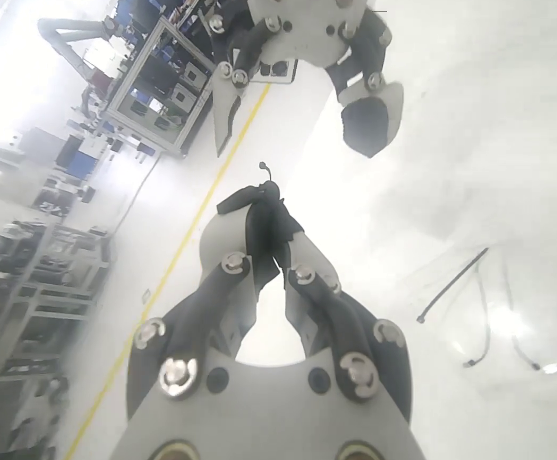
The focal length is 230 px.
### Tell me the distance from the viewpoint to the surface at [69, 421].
Roughly 2373 mm from the viewpoint.

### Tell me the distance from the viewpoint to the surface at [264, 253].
Roughly 122 mm from the viewpoint.

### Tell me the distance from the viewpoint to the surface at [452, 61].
Roughly 303 mm from the viewpoint.

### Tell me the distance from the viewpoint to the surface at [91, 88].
Roughly 2812 mm from the viewpoint.

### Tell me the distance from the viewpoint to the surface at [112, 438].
Roughly 1771 mm from the viewpoint.

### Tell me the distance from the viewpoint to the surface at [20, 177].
Roughly 4274 mm from the viewpoint.

